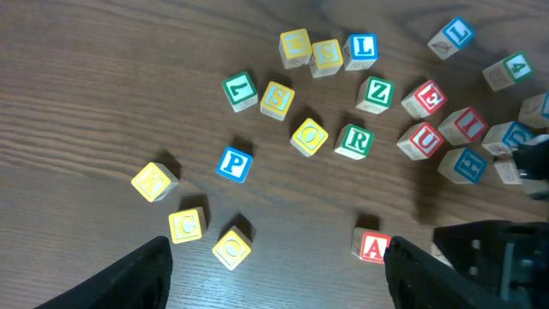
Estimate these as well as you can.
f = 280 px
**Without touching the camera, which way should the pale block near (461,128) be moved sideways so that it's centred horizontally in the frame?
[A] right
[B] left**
[B]

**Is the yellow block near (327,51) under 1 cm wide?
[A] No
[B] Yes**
[A]

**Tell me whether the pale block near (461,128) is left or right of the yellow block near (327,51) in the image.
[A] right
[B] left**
[A]

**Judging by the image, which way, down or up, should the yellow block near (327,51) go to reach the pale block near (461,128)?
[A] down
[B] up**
[A]

